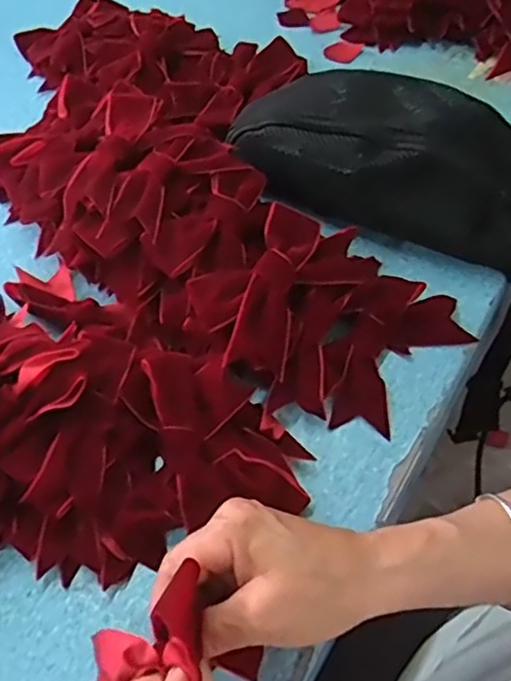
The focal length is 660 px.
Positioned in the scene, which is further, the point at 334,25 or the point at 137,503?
the point at 334,25

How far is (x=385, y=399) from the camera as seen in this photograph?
0.46 metres

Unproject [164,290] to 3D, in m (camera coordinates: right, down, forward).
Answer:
(-0.064, -0.036, 0.465)

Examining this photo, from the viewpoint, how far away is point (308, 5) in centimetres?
74.1

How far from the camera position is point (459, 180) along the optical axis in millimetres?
486

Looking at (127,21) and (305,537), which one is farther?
(127,21)

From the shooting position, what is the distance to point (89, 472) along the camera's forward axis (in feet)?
1.33

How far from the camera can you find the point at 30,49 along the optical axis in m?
0.70

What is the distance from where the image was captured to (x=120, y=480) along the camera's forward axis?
16.94 inches

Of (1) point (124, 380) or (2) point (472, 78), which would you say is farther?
(2) point (472, 78)

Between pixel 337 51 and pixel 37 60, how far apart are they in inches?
12.82

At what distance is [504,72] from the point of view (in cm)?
63.6

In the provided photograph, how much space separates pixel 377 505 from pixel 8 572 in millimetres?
232

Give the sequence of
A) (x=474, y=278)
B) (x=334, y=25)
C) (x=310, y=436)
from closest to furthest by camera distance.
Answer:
(x=310, y=436)
(x=474, y=278)
(x=334, y=25)

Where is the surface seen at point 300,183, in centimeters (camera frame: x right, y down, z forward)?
(3.8, -13.0, 53.7)

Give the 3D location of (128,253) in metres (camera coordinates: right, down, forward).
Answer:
(-0.090, -0.062, 0.465)

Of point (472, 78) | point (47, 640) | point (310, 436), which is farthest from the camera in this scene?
point (472, 78)

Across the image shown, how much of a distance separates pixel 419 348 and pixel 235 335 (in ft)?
0.47

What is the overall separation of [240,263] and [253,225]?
3.4cm

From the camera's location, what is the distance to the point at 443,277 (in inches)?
20.46

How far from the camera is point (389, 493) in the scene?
0.43m

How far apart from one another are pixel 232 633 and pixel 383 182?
330 mm

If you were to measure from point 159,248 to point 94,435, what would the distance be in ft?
0.44
